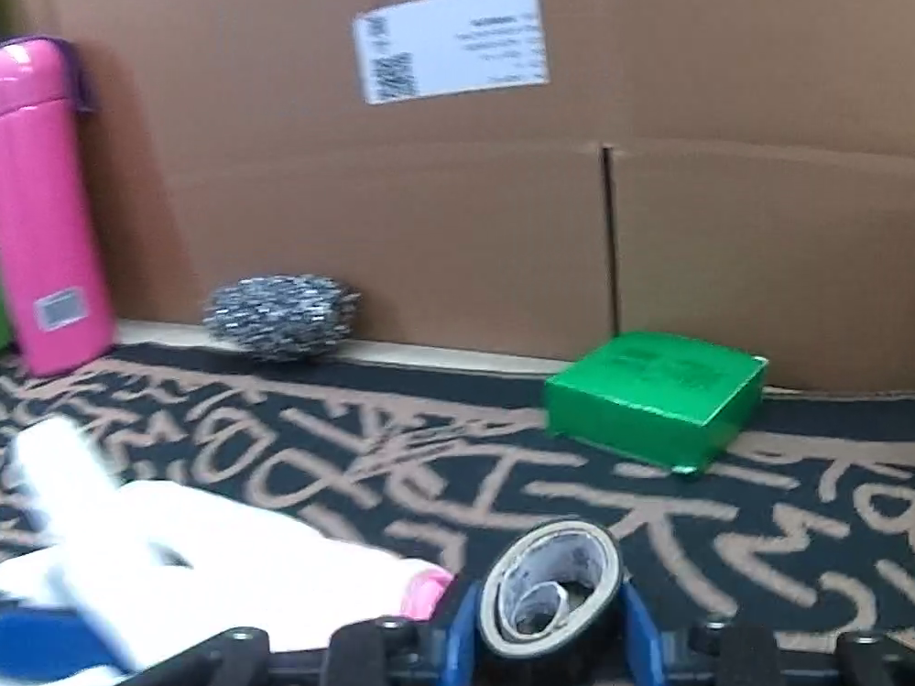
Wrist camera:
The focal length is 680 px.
How much is the width of the green box at (665,401)? (in cm) Return JSON. Answer: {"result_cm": 6.7}
